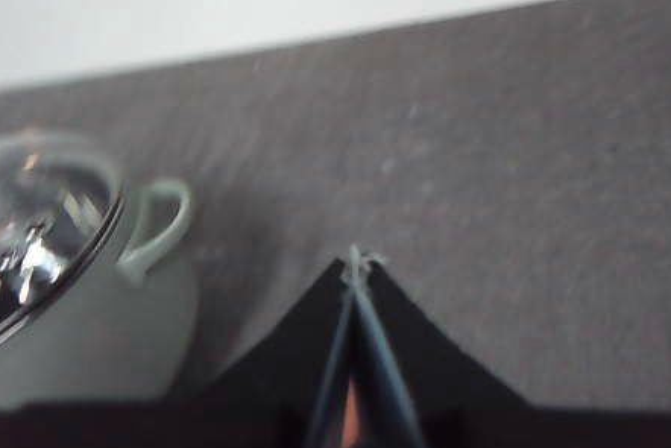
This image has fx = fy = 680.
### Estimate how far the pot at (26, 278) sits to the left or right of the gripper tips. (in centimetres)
left 24.0 centimetres

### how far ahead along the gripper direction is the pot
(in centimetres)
32.0 centimetres

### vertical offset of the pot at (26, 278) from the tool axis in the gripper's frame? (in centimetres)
down 19.9 centimetres

